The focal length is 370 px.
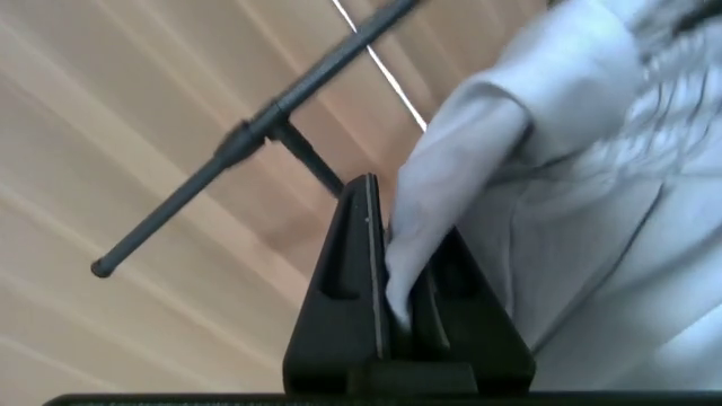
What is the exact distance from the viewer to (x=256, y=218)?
2.355 ft

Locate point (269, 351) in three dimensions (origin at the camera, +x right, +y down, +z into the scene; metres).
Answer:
(-0.222, 0.365, 0.897)

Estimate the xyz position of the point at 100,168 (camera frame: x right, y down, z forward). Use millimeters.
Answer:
(-436, -59, 608)

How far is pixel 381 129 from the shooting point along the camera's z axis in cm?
64.9

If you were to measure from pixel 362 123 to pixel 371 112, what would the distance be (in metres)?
0.03

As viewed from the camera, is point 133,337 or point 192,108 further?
point 133,337

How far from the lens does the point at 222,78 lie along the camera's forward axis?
22.63 inches

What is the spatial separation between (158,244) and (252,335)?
31.2cm

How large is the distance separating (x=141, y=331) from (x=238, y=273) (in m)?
0.28

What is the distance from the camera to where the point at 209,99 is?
577mm

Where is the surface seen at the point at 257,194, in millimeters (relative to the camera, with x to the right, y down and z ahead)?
(-192, -17, 691)

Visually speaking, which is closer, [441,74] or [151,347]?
[441,74]

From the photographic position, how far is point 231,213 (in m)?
0.70

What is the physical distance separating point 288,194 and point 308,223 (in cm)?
7.8

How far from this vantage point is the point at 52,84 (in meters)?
0.54

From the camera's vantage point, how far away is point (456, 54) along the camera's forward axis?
0.60 metres

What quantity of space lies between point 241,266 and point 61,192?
1.136 ft

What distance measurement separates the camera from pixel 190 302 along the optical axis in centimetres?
79.2

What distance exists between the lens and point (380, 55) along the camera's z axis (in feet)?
1.92

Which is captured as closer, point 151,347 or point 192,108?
point 192,108

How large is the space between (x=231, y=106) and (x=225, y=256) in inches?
12.35
